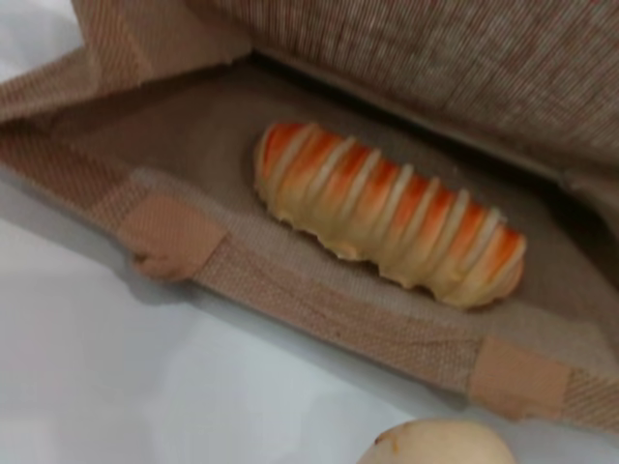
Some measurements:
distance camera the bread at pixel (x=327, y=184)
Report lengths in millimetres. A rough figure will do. ~273 mm
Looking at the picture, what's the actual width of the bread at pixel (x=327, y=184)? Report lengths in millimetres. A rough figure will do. ~52 mm
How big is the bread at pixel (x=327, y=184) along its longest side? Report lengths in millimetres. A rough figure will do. ~139 mm
